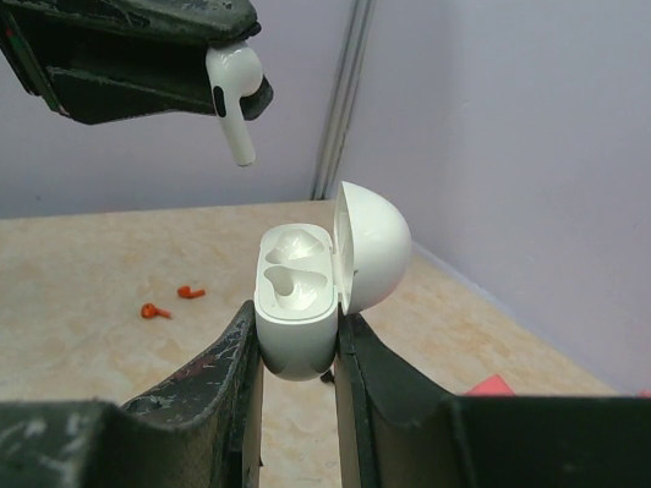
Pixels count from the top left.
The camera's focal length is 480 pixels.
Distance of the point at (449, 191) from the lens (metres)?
The point at (449, 191) sits about 0.775 m away.

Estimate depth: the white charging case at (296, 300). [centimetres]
Its depth is about 11.6 cm.

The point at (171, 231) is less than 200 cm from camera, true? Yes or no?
yes

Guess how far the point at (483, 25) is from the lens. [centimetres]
I'd estimate 68.9 cm.

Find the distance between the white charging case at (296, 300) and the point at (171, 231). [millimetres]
Around 616 mm.

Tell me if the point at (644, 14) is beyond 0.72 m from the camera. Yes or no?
no

